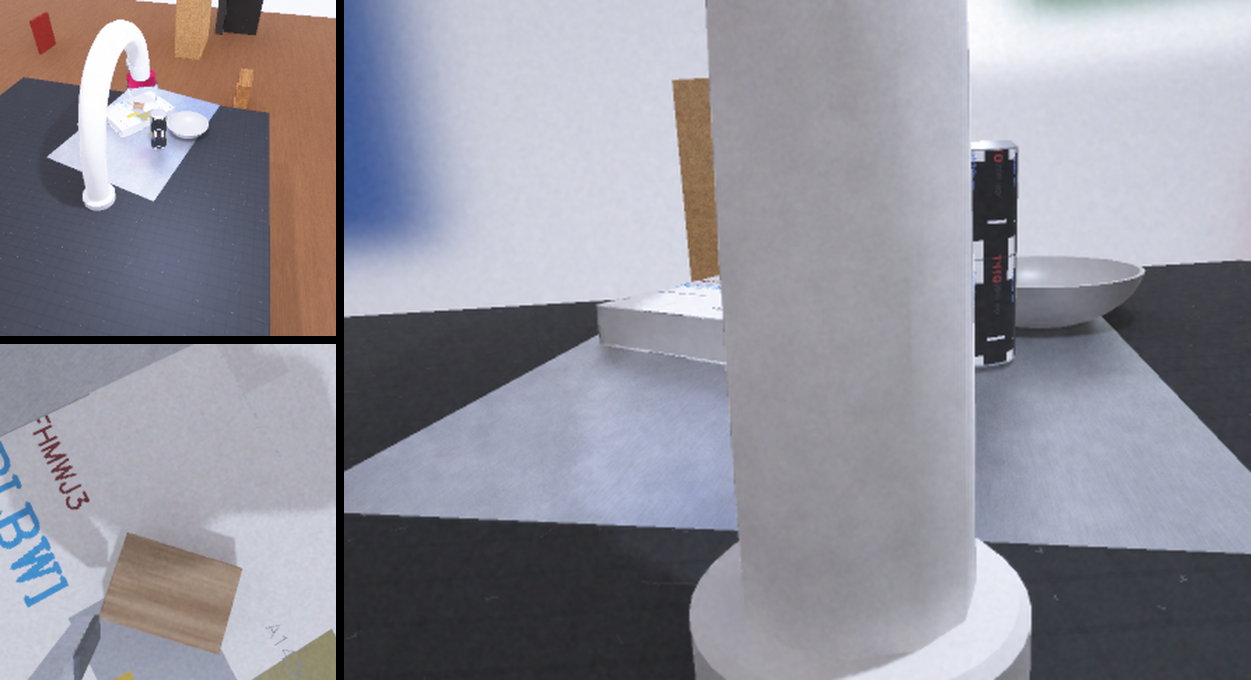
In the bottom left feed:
[INFO] the book located at (185, 468) camera distance: 15.7 cm
[INFO] the block located at (171, 594) range from camera: 14.0 cm
[INFO] distance from camera to the spot at pixel (65, 597): 15.5 cm
[INFO] true distance the block located at (171, 594) to the book located at (185, 468): 4.5 cm
[INFO] the spot at pixel (48, 391)-the spot at pixel (113, 456) closer to camera: the spot at pixel (113, 456)
[INFO] the spot at pixel (209, 562) z distance from camera: 14.0 cm
